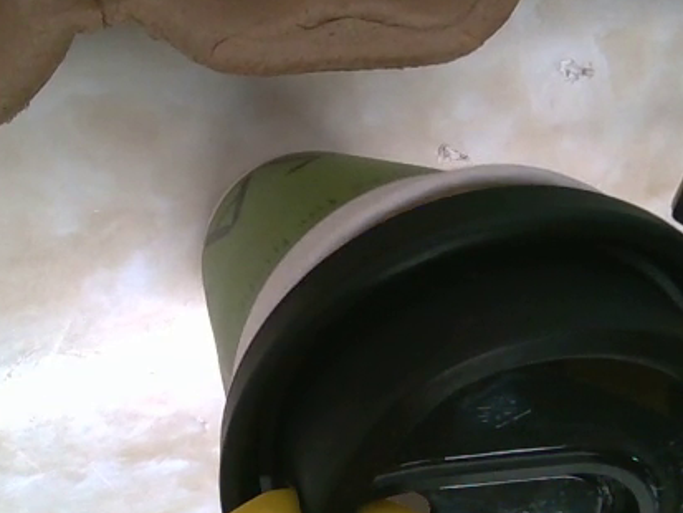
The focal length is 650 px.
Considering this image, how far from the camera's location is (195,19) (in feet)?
0.47

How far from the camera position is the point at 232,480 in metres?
0.09

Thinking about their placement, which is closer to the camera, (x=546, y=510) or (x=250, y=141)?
(x=546, y=510)

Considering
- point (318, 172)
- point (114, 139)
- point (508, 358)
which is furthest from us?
point (114, 139)

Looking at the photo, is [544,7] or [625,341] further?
[544,7]

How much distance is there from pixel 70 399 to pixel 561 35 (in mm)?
200

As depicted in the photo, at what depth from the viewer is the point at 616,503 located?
0.317 ft

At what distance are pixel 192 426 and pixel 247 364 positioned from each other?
14.0 centimetres

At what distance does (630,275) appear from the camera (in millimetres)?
91

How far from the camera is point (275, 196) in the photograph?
15.7cm

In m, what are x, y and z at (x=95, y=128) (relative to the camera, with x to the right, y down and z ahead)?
(-0.069, -0.036, 0.181)

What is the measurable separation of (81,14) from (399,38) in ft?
0.23

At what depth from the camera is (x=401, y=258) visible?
83 millimetres

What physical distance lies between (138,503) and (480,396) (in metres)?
0.17

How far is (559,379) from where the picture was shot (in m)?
0.09

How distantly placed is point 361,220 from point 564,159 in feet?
0.54

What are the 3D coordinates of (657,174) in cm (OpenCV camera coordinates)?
(12.2, -3.1, 25.6)

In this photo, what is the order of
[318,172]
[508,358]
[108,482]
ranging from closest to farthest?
[508,358]
[318,172]
[108,482]

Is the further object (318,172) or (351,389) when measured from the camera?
(318,172)

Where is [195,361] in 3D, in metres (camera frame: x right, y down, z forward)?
(-0.048, 0.035, 0.211)

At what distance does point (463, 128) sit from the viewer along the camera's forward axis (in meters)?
0.22

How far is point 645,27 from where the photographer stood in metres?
0.23

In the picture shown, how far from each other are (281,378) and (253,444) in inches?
0.49
